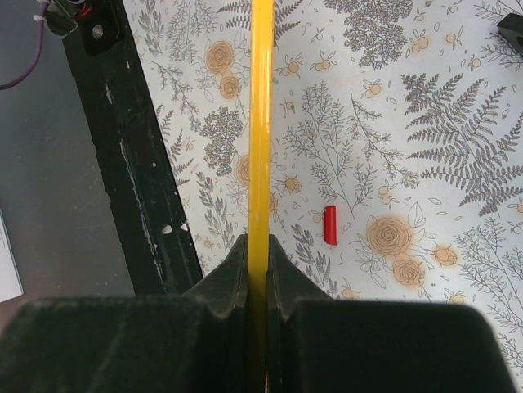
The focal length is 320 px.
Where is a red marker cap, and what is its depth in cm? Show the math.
Location: (329, 214)
Edge pixels: (329, 206), (330, 244)
Apparent size = √((330 - 329)² + (244 - 206)²) = 38 px
Actual size ≈ 4.1 cm
Depth = focal length · actual size / apparent size = 320 · 4.1 / 38 = 34.5 cm
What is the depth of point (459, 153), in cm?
30.6
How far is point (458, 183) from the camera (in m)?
0.308
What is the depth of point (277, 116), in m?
0.372
